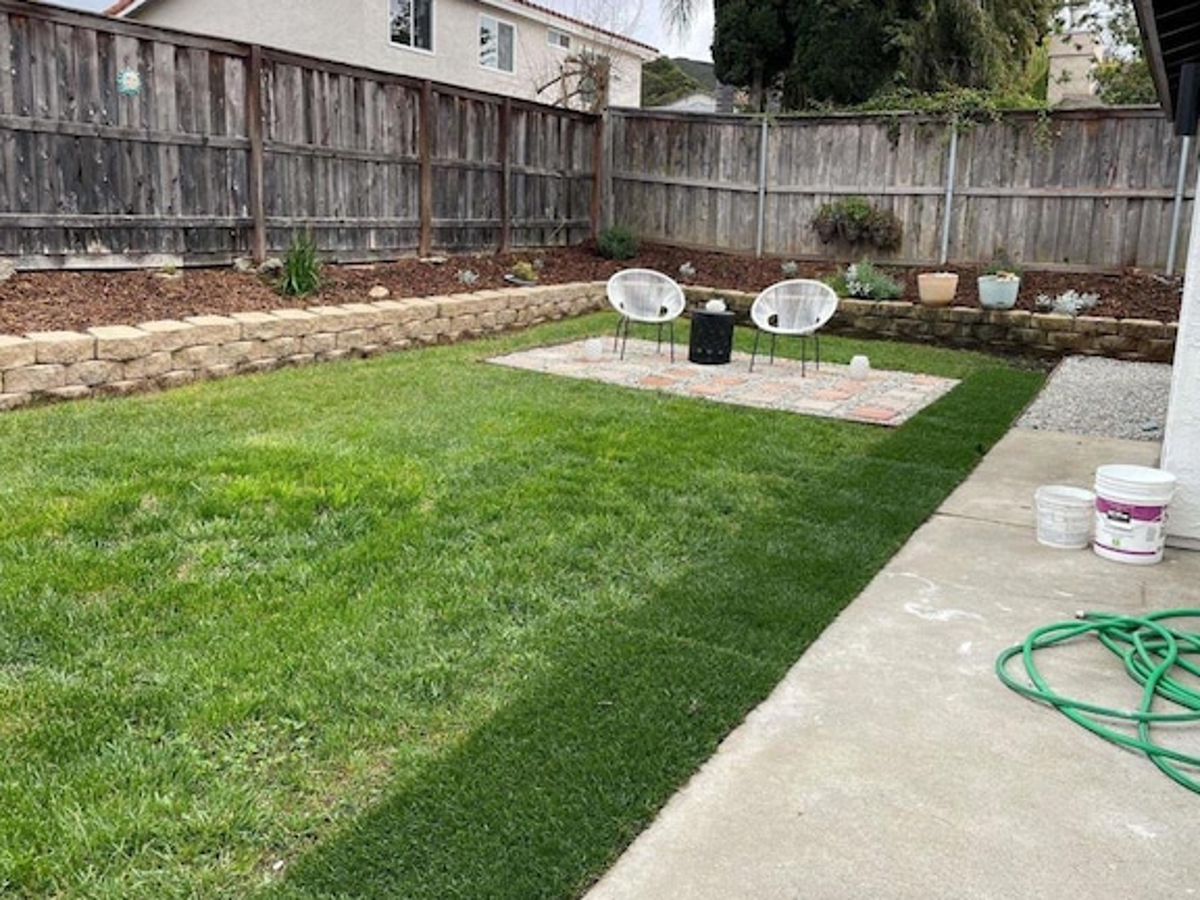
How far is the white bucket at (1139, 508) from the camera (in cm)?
339.1
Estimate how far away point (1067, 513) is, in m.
3.521
